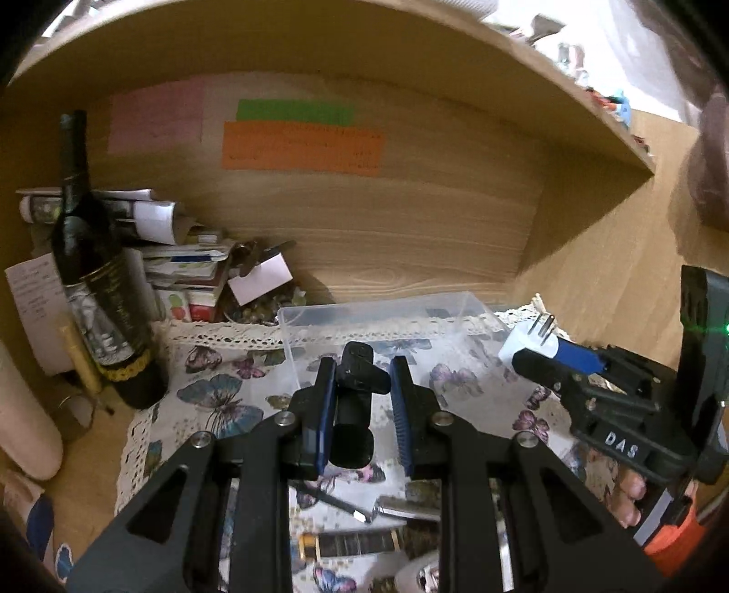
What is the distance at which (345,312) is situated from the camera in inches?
12.45

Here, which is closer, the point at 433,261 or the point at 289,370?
the point at 289,370

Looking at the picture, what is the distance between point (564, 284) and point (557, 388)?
35.0 cm

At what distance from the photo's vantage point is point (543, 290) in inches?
17.00

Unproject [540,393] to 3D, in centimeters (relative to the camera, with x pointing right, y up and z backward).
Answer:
(24.1, -13.6, -31.1)

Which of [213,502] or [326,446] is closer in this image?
[213,502]

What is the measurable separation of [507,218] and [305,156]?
0.345m

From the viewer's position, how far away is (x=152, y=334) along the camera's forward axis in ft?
0.749

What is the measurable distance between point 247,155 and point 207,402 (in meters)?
0.282

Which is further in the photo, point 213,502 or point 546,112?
point 546,112

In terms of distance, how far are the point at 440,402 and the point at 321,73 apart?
41.0 centimetres

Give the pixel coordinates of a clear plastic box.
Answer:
[392,310]

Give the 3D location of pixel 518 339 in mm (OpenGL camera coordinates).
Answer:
(101, -29, -163)

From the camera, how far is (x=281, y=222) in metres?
0.349

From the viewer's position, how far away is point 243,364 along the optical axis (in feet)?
0.938

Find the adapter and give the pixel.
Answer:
[528, 347]

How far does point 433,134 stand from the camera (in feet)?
1.083

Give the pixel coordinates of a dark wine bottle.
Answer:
[91,273]

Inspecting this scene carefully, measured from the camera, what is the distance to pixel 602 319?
0.310 meters

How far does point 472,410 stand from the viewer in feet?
0.931
